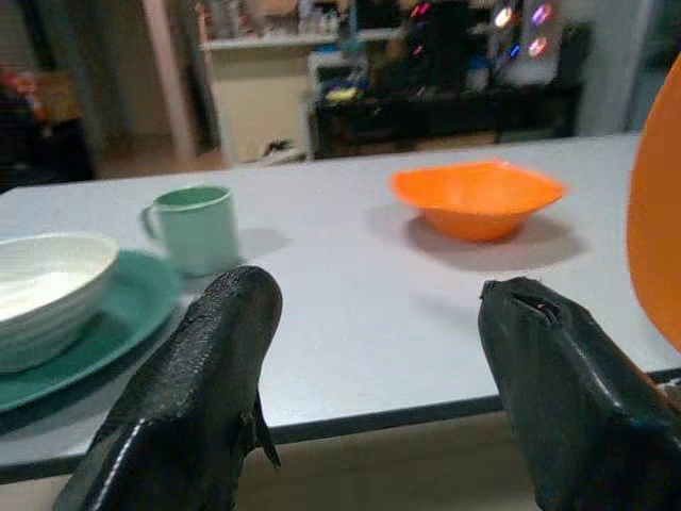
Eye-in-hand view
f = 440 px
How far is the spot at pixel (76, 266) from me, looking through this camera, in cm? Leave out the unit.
35.9
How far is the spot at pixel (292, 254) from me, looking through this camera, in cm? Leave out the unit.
48.9
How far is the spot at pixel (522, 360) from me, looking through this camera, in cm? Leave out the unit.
8.0
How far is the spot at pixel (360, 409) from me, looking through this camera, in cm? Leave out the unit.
27.7
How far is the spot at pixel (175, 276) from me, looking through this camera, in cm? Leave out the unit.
38.4
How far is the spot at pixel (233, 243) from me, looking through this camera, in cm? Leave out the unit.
46.2
